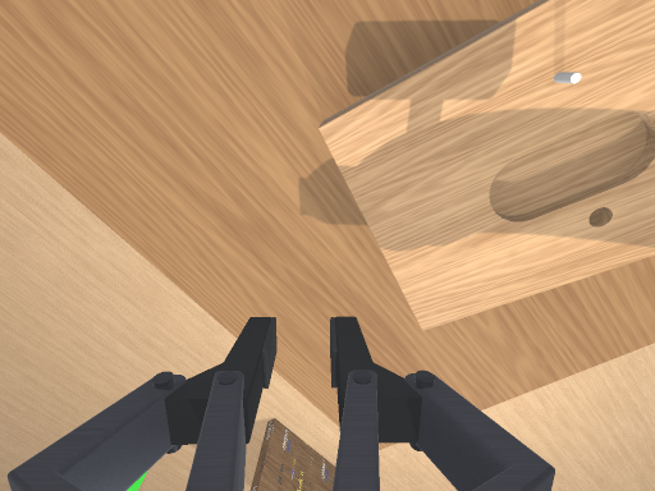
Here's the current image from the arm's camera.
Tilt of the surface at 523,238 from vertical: 90°
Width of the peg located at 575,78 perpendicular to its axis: 0.4 centimetres
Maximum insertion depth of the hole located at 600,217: 1.0 centimetres
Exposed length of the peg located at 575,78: 1.4 centimetres
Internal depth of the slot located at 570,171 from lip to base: 0.9 centimetres
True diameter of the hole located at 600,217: 1.2 centimetres
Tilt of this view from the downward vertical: 28°
